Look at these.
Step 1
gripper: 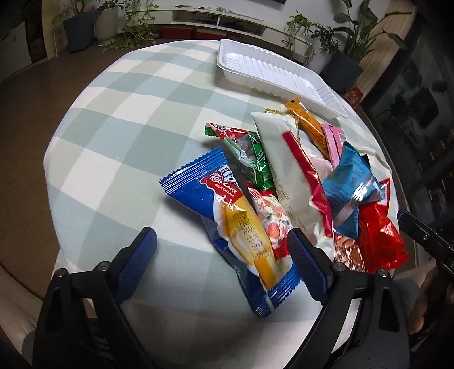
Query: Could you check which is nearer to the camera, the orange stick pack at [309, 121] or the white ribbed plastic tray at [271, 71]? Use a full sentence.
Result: Between the orange stick pack at [309, 121] and the white ribbed plastic tray at [271, 71], the one that comes first in depth is the orange stick pack.
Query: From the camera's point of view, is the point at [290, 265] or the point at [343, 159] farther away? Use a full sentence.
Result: Of the pair the point at [343, 159] and the point at [290, 265], the one farther out is the point at [343, 159].
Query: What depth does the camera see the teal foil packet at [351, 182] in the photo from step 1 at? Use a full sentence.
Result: Seen from the camera, the teal foil packet at [351, 182] in the photo from step 1 lies at a depth of 125 mm.
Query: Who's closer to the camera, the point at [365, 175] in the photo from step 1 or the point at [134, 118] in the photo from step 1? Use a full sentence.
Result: Of the two, the point at [365, 175] in the photo from step 1 and the point at [134, 118] in the photo from step 1, the one nearest the camera is the point at [365, 175] in the photo from step 1.
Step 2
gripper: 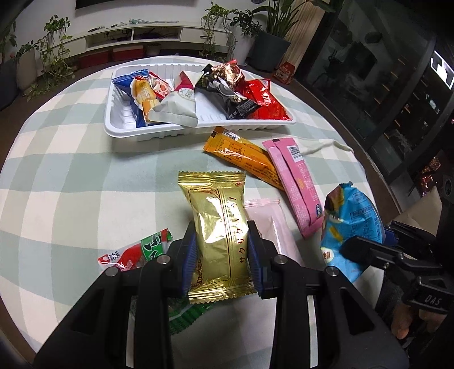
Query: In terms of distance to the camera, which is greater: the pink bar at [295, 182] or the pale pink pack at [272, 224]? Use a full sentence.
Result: Comparing the pink bar at [295, 182] with the pale pink pack at [272, 224], the object at greater depth is the pink bar.
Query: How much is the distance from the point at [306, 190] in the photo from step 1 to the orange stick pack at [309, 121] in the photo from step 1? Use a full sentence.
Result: Going straight from the point at [306, 190] in the photo from step 1 to the orange stick pack at [309, 121] in the photo from step 1 covers 133 mm.
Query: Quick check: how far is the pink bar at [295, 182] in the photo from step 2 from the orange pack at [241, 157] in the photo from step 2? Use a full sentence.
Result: A straight line from the pink bar at [295, 182] in the photo from step 2 to the orange pack at [241, 157] in the photo from step 2 would be 69 mm long.
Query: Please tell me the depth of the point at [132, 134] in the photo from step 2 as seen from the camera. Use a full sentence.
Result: Measured from the camera, the point at [132, 134] in the photo from step 2 is 146 mm away.
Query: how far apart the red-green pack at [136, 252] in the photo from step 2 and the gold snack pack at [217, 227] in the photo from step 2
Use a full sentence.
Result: The red-green pack at [136, 252] in the photo from step 2 and the gold snack pack at [217, 227] in the photo from step 2 are 63 mm apart.
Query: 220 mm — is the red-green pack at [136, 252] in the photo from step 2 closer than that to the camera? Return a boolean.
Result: True
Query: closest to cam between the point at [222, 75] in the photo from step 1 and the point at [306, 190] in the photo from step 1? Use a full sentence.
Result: The point at [222, 75] in the photo from step 1 and the point at [306, 190] in the photo from step 1 differ in depth, and the closer of them is the point at [306, 190] in the photo from step 1.
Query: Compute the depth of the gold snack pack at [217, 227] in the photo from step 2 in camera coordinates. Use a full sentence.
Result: The scene depth at the gold snack pack at [217, 227] in the photo from step 2 is 103 mm.
